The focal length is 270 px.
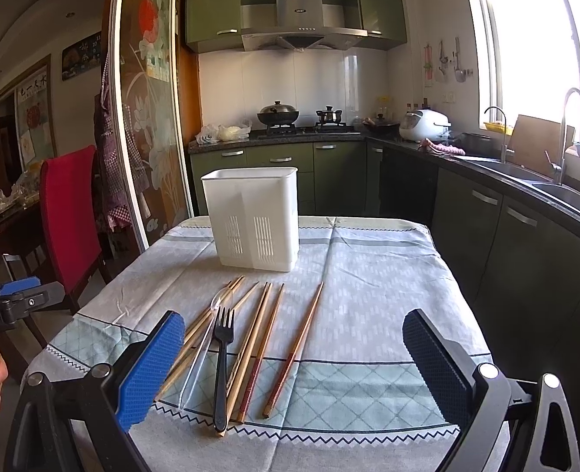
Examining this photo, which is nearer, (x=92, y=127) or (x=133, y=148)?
(x=133, y=148)

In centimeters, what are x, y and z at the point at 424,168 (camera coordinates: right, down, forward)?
(63.8, -32.1, 113.2)

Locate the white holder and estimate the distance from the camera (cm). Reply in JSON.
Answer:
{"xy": [253, 223], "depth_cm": 40.6}

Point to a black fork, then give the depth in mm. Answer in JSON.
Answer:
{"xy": [221, 358], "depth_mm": 269}

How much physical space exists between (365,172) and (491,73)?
1224 millimetres

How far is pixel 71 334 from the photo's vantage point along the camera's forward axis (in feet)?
0.956

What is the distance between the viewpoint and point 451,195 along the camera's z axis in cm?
95.7

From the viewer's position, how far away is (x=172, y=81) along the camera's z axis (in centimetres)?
142.2

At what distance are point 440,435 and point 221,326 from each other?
28.0 cm

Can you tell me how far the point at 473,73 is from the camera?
115.6 cm

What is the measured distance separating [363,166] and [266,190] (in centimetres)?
169.6

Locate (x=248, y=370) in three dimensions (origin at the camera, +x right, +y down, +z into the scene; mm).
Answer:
(-46, 145, 263)

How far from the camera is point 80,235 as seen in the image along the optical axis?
0.982m

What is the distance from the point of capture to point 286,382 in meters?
0.247

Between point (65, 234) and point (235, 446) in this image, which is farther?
point (65, 234)

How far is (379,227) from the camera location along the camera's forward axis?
1.871 feet

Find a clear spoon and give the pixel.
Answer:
(205,336)

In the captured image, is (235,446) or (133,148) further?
(133,148)

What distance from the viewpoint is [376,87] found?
214.8 cm

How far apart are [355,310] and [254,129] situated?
7.020 feet

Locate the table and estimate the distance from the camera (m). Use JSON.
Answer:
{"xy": [379, 258], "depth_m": 0.455}
